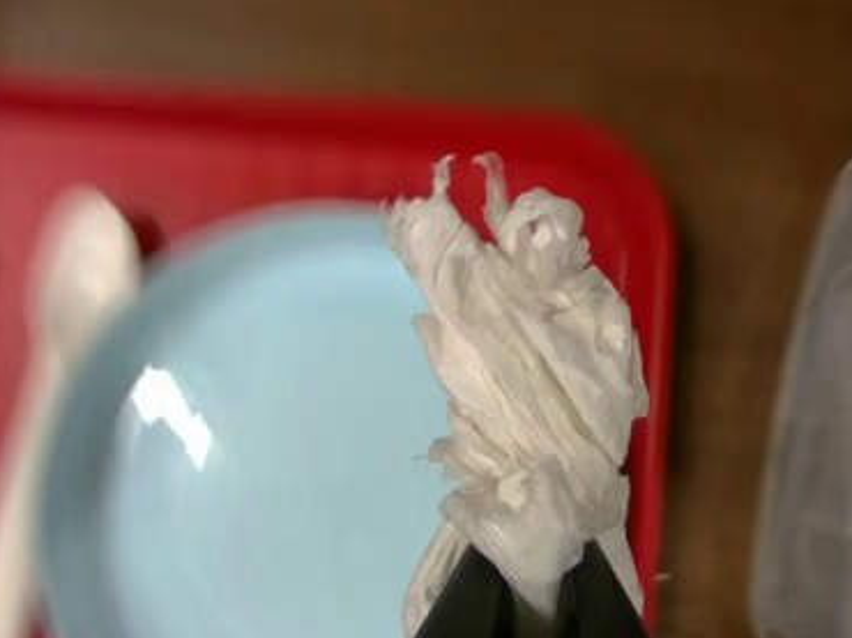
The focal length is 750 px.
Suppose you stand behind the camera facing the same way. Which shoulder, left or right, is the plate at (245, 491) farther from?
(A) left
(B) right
(B)
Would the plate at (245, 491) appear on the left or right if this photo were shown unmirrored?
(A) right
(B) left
(B)
